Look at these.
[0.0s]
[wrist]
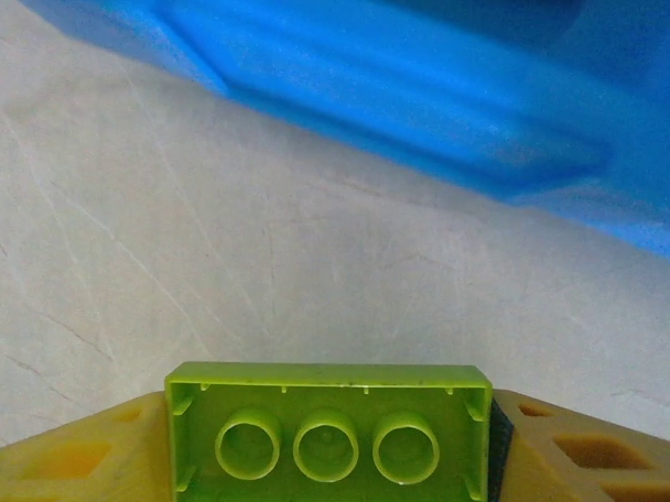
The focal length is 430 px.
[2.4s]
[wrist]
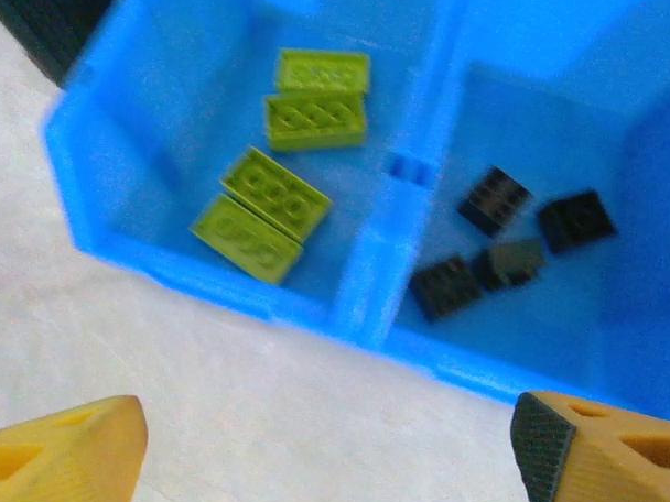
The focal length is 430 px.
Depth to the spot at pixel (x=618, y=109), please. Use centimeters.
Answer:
30.3
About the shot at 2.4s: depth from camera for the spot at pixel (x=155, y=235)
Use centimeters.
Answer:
27.5
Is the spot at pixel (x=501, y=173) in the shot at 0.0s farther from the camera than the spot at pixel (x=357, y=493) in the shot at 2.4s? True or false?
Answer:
False
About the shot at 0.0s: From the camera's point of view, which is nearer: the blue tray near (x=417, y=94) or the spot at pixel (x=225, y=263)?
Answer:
blue tray near (x=417, y=94)
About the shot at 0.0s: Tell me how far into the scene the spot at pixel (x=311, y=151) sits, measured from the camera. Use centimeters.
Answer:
12.2
